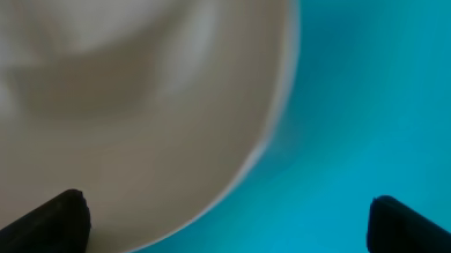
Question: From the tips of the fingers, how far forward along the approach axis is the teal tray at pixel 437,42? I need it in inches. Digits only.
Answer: 1.8

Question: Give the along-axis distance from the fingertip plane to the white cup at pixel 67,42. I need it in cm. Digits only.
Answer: 3.8

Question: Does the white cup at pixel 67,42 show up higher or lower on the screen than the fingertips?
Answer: higher

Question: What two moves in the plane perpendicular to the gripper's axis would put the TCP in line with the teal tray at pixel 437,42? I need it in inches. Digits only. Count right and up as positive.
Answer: (2.7, 1.1)

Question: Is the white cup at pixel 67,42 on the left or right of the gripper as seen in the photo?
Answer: left

